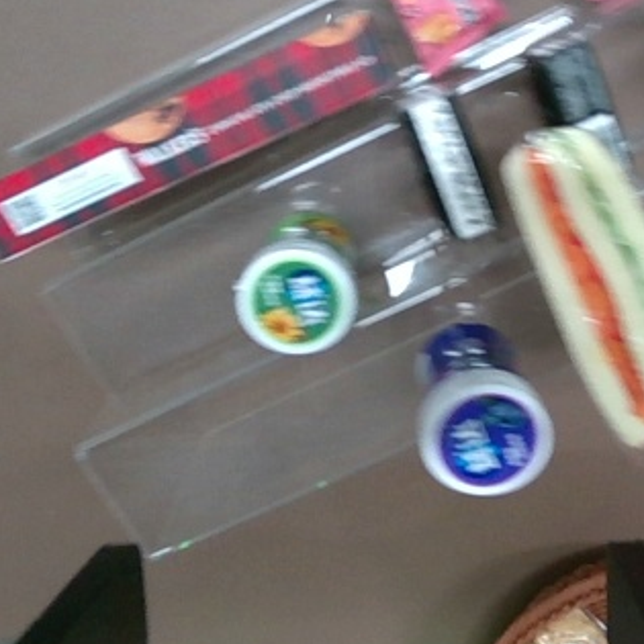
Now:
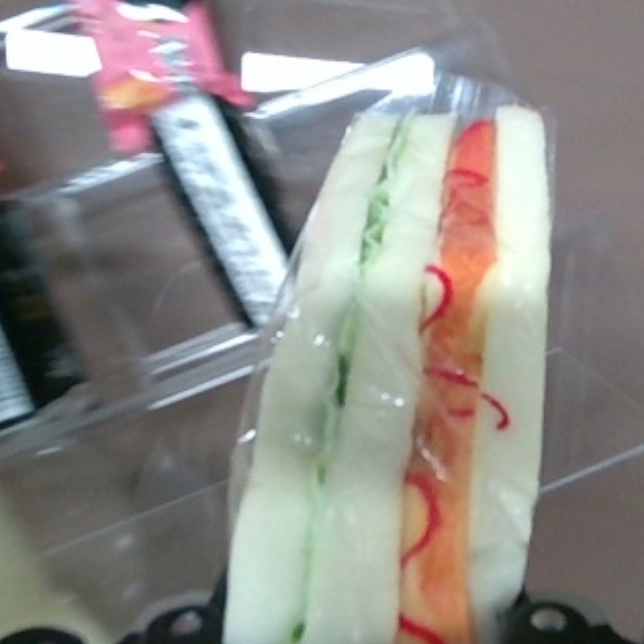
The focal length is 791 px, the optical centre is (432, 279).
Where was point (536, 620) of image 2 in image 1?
on the gripper
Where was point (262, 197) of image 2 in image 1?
out of view
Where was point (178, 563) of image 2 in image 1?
hidden
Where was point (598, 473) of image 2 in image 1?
out of view
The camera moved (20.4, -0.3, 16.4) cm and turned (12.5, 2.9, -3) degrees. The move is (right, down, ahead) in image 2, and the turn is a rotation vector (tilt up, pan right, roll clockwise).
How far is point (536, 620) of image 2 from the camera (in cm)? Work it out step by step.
In image 1: it moves with the camera, so can't triangulate
Estimated depth ~ 10.7 cm
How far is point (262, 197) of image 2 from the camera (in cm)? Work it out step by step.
In image 1: out of view, so can't triangulate
Estimated depth ~ 24.6 cm
